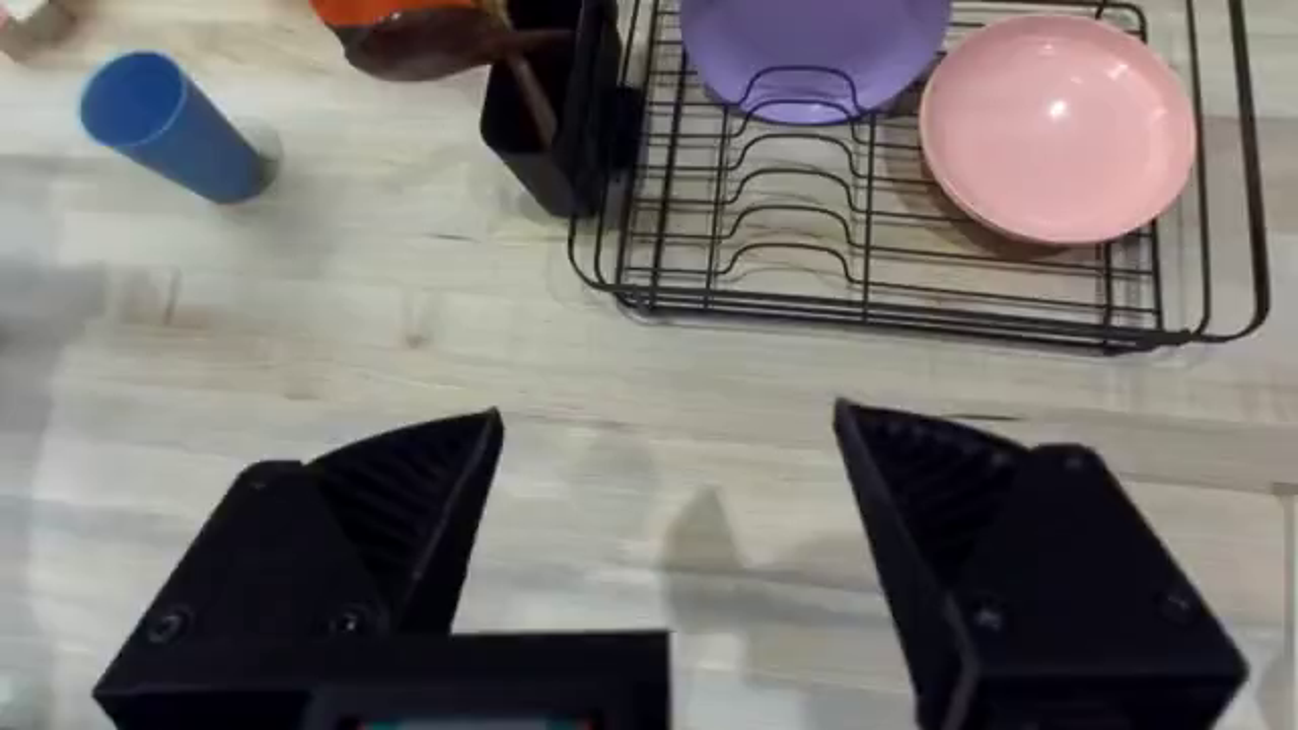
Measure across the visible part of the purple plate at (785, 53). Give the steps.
Actual span ≈ 16.4 cm
Edge pixels: (692, 61), (931, 61)
Apparent span = 931 − 692 = 239 px
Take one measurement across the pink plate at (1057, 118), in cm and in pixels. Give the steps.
Actual span ≈ 17.7 cm
Edge pixels: (921, 129), (1195, 129)
Apparent span = 1195 − 921 = 274 px
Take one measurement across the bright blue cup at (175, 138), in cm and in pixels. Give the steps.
Actual span ≈ 6.5 cm
Edge pixels: (158, 171), (200, 90)
Apparent span = √((200 − 158)² + (171 − 90)²) = 91 px
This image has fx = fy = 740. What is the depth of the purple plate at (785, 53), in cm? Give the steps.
Distance from the camera = focal length × actual span / apparent span = 740 × 16.4 / 239 = 50.8 cm
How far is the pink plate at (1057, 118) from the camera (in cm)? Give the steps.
Distance from the camera = focal length × actual span / apparent span = 740 × 17.7 / 274 = 47.8 cm
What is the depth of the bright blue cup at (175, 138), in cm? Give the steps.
Distance from the camera = focal length × actual span / apparent span = 740 × 6.5 / 91 = 52.9 cm
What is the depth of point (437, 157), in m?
0.589
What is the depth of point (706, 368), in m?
0.527
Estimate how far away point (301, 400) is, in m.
0.546
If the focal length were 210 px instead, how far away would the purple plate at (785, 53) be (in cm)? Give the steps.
Distance from the camera = focal length × actual span / apparent span = 210 × 16.4 / 239 = 14.4 cm
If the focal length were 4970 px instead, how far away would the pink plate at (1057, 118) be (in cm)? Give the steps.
Distance from the camera = focal length × actual span / apparent span = 4970 × 17.7 / 274 = 321.1 cm
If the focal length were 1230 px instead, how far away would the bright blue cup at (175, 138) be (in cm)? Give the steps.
Distance from the camera = focal length × actual span / apparent span = 1230 × 6.5 / 91 = 87.9 cm
